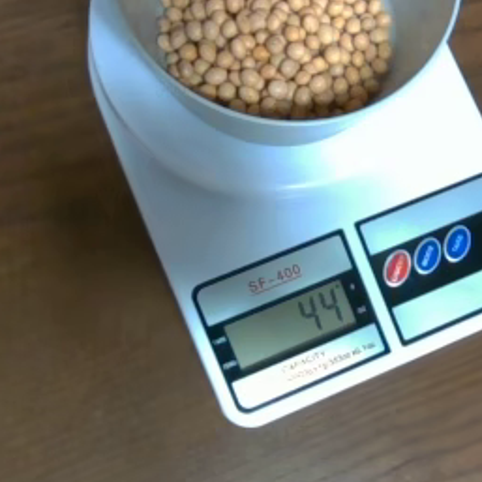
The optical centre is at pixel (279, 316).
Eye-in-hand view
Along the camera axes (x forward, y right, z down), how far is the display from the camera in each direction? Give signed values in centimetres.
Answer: [25.1, 1.2, 0.0]
